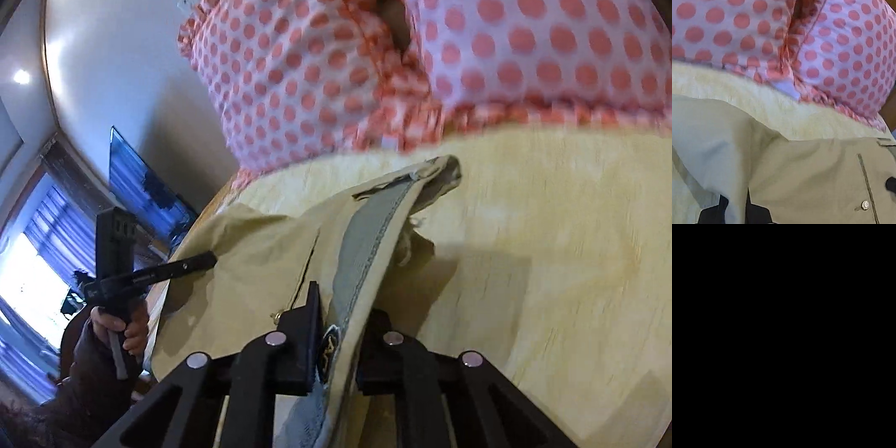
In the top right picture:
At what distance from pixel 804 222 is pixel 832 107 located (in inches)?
12.85

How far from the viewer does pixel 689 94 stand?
0.682ft

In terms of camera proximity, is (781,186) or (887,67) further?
(887,67)

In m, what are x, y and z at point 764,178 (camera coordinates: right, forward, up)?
(-0.016, 0.154, -0.057)

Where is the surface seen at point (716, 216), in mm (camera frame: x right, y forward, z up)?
(-30, 74, -49)

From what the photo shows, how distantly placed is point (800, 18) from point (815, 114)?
239 mm

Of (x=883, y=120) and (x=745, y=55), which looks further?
(x=883, y=120)

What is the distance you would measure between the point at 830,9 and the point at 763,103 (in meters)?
0.29

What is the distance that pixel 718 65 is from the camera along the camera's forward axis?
28.3cm

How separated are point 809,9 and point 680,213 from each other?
46.6cm

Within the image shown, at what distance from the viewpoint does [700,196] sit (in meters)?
0.13

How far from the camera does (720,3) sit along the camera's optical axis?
0.777 ft

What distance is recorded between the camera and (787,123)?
10.95 inches

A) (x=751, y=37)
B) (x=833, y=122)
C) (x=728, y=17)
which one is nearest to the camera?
(x=728, y=17)

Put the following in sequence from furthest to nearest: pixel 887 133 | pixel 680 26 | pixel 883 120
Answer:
pixel 883 120 → pixel 887 133 → pixel 680 26

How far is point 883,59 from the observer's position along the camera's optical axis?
441 mm

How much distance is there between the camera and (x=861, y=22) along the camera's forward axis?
372 mm

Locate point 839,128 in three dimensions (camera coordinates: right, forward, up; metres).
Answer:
(0.117, 0.380, -0.030)

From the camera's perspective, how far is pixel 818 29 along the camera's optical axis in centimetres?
39.7

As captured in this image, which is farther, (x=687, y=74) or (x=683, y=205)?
(x=687, y=74)

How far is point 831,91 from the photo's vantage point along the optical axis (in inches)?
17.18

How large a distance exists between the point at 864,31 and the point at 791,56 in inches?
7.48

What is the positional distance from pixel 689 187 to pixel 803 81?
33.2 cm
